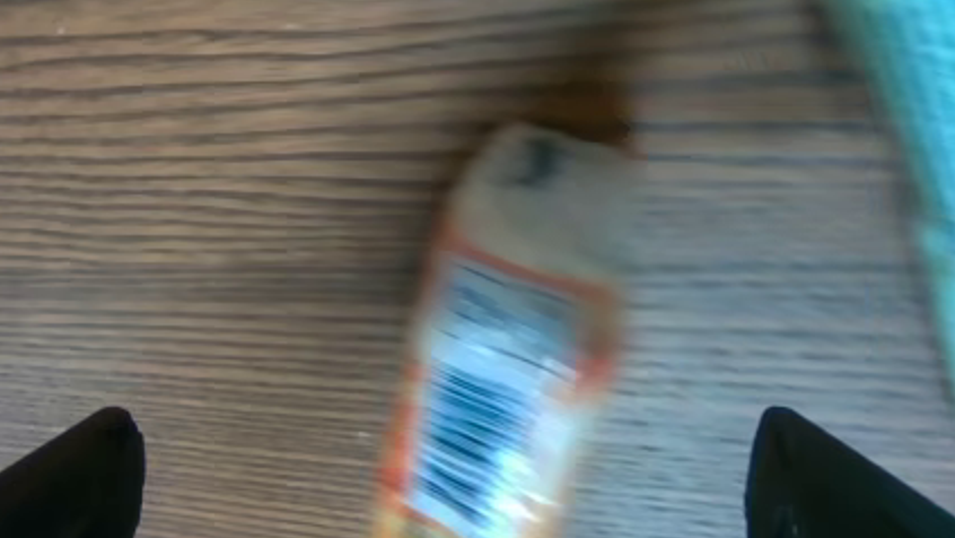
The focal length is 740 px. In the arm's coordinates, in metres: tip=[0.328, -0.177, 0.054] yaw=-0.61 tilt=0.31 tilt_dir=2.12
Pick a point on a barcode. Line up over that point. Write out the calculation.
Barcode: at (479, 410)
Where the gripper would land: (483, 326)
Gap right in the picture ≈ 0.000 m
Gap up in the picture ≈ -0.016 m
Picture right, in the arm's axes = (cos(yaw), sin(yaw)) = (cos(-0.61), sin(-0.61)) = (0.820, -0.573)
Picture up, in the arm's axes = (-sin(yaw), cos(yaw)) = (0.573, 0.820)
Move = gap right · picture right + gap up · picture up = 0.000 · (0.820, -0.573) + (-0.016) · (0.573, 0.820) = (-0.009, -0.013) m
New position = tip + move = (0.328, -0.177) + (-0.009, -0.013) = (0.319, -0.190) m
Distance to move = √((-0.009)² + (-0.013)²) = 0.016 m
Lined up already (within 0.02 m)? 0.016 < 0.02, so yes
